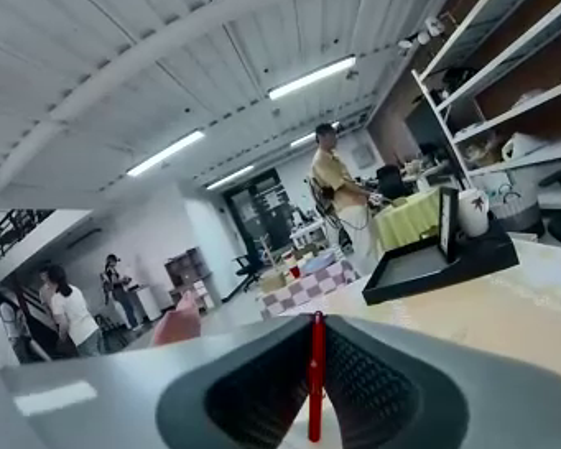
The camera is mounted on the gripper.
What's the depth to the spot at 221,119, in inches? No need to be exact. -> 144 inches, roughly.
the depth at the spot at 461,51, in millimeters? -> The depth is 1771 millimeters.
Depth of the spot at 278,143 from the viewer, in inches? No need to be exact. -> Roughly 196 inches from the viewpoint.
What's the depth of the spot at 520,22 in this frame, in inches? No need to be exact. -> Roughly 44 inches from the viewpoint.
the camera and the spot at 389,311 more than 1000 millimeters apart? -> No
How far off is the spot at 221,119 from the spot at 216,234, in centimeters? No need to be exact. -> Estimated: 246 centimeters.
